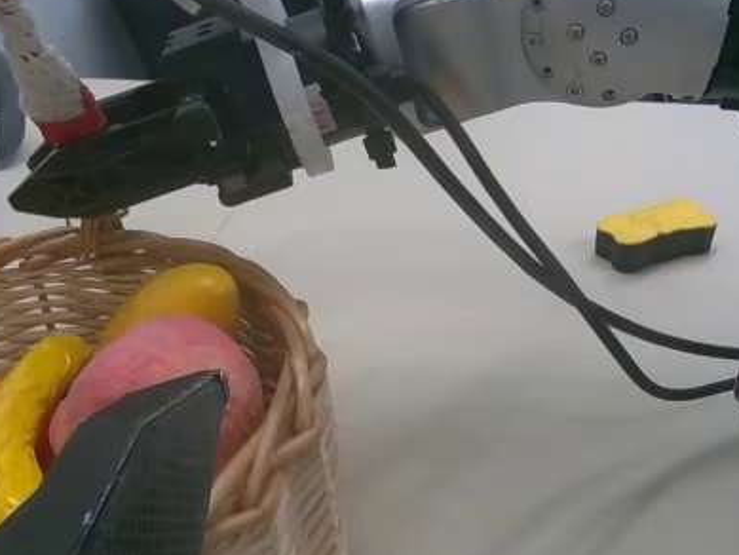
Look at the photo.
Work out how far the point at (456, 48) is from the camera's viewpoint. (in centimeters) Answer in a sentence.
It's roughly 25.2 cm from the lens.
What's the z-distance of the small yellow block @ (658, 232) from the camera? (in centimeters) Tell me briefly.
Estimated at 42.5 cm.
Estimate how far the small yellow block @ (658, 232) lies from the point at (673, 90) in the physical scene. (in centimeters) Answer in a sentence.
They're about 18.9 cm apart.
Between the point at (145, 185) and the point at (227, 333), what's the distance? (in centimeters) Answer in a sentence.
My estimate is 6.1 cm.
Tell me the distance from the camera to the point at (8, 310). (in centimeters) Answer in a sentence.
The camera is 31.8 cm from the point at (8, 310).
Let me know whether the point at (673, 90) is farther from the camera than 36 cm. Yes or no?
No
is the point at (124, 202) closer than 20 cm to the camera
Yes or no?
No
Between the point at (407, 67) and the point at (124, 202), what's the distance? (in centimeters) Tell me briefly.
About 11.3 cm.
